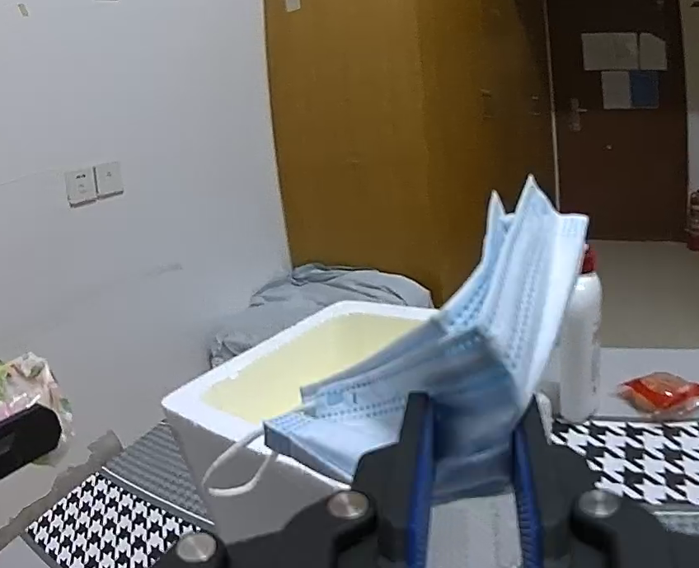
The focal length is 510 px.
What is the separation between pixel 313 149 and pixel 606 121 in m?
2.703

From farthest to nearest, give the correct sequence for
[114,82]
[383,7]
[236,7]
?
[236,7]
[383,7]
[114,82]

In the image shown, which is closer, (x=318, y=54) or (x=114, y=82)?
(x=114, y=82)

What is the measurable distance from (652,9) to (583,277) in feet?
12.174

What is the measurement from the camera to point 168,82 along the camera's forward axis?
4.374 ft

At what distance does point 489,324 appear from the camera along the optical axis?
10.0cm

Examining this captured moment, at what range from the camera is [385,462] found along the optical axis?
0.089 m

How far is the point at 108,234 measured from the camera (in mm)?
1218

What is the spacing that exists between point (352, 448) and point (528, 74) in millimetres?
3131

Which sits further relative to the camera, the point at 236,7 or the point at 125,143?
the point at 236,7

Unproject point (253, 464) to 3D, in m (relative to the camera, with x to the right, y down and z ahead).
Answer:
(-0.049, 0.084, 0.227)

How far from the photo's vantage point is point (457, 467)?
104 millimetres

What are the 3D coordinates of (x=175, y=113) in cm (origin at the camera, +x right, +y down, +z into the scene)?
(-53.3, -48.5, 137.0)

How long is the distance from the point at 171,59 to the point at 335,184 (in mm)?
696

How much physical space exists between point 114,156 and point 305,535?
4.429 feet

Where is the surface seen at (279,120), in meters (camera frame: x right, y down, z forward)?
(-0.266, -0.571, 1.731)

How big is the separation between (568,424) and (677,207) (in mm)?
3649

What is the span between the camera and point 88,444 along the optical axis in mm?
1151

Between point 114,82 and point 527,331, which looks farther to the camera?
point 114,82

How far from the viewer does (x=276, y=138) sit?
69.30 inches

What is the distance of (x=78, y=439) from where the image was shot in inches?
44.38

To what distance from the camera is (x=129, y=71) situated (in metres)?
1.209

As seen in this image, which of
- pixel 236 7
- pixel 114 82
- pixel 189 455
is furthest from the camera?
pixel 236 7
